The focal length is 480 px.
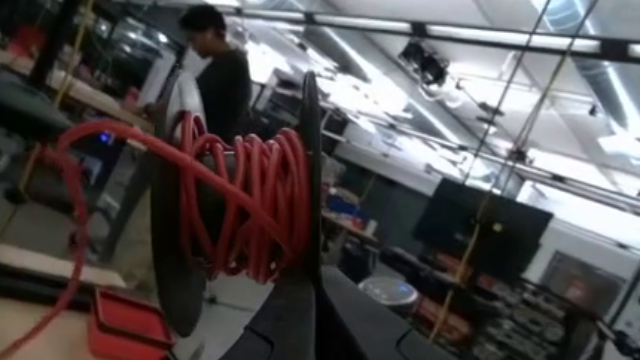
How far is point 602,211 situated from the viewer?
4888 mm

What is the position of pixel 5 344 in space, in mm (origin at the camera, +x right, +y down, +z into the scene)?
(-372, 195, 522)

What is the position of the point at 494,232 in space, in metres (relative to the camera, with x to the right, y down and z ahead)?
(0.859, 0.266, 2.489)

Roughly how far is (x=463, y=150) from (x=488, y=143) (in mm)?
253

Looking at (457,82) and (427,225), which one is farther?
(457,82)

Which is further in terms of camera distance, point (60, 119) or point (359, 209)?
point (359, 209)

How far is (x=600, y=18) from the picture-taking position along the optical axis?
10.363ft

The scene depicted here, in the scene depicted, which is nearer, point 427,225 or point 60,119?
point 60,119

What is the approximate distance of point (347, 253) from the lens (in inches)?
212.21

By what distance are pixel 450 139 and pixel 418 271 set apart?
2.664m

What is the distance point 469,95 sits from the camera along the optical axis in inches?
198.82

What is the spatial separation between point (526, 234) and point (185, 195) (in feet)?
8.340

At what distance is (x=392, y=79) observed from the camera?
5.167m

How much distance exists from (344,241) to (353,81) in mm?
1757

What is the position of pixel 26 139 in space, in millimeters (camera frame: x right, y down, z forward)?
(-640, -91, 988)

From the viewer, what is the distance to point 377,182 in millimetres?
5369

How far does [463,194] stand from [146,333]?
2267 mm

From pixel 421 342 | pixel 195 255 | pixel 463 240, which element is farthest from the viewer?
pixel 463 240

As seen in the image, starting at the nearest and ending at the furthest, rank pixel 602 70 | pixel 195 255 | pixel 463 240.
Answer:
1. pixel 195 255
2. pixel 463 240
3. pixel 602 70

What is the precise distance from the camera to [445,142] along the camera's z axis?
5.128m

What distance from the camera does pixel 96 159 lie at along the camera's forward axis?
10.433ft

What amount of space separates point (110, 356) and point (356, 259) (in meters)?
4.839

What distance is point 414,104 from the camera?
5.135m
